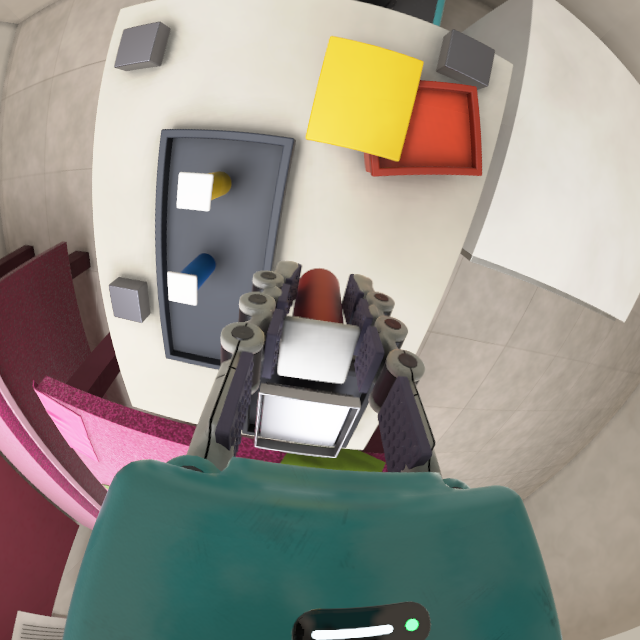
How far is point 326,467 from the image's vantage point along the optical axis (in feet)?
1.947

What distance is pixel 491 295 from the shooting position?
115.4cm

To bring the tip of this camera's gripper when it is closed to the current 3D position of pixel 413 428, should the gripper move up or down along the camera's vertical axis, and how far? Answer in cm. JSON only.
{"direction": "down", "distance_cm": 4.1}

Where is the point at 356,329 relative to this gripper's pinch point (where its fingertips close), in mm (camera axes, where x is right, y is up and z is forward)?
(15, -14, -27)

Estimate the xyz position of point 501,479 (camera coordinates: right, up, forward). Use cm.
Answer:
(193.8, -170.3, 228.2)

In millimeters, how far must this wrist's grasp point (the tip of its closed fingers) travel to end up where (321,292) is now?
6

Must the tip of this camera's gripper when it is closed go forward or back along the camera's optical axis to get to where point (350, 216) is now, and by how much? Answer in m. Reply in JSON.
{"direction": "forward", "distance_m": 0.157}

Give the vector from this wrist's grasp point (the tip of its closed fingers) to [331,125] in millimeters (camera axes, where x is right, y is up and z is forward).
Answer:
(9, 153, 52)

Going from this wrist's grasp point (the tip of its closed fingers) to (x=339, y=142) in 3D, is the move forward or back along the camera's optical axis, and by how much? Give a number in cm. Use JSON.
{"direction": "forward", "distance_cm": 6.0}

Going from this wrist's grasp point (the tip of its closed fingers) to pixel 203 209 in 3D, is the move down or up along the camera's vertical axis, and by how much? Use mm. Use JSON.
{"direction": "up", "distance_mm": 88}

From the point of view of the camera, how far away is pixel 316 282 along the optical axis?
0.537 ft

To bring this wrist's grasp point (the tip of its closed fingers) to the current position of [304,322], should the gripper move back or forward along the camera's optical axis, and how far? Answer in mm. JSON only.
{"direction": "back", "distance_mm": 28}

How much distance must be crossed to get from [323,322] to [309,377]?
0.103 feet

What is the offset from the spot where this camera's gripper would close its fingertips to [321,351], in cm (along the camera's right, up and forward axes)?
(0.0, -2.4, -2.1)

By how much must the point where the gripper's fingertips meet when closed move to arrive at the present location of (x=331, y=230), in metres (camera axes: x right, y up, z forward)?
(0.012, 0.092, 0.166)

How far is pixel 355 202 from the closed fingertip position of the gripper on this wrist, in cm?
19.5

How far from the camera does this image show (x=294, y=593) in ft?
0.082

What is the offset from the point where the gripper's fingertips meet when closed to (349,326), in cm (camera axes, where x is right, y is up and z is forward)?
(1.2, -1.3, -2.6)

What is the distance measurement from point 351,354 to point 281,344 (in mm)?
32

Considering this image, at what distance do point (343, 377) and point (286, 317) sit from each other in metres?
0.042
